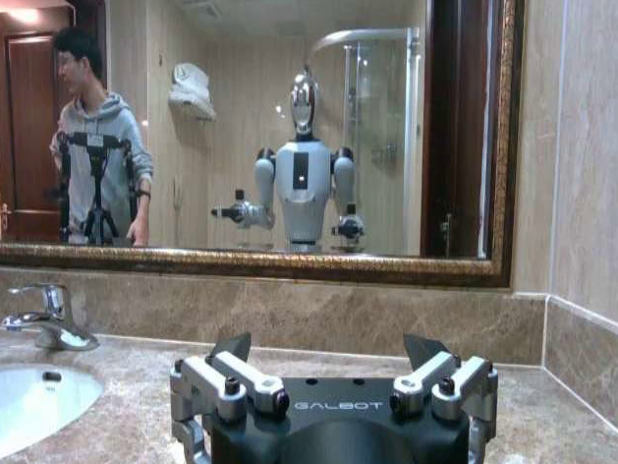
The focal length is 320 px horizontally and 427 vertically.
depth to point (x=71, y=20):
1.88m
depth to point (x=329, y=98):
2.61m
depth to point (x=362, y=55):
2.32m
depth to point (x=572, y=272):
0.64m
